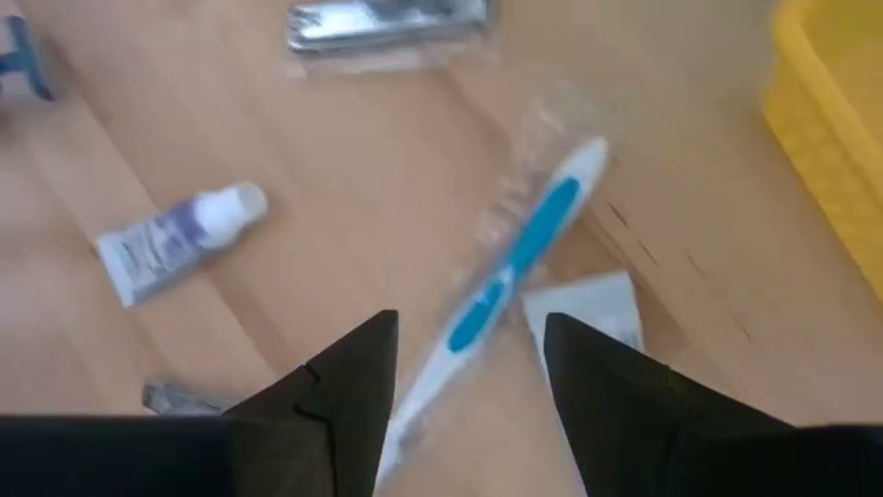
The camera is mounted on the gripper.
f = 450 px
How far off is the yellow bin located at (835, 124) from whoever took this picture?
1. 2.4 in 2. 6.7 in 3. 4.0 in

3

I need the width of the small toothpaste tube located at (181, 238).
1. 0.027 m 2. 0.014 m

1

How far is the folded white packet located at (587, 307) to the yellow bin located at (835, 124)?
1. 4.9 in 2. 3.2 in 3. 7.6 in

2

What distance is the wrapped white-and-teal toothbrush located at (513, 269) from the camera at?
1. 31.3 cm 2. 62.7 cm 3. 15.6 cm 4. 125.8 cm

3

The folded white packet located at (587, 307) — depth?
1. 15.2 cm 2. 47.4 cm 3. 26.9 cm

1

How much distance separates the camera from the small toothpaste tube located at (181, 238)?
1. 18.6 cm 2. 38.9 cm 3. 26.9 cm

1

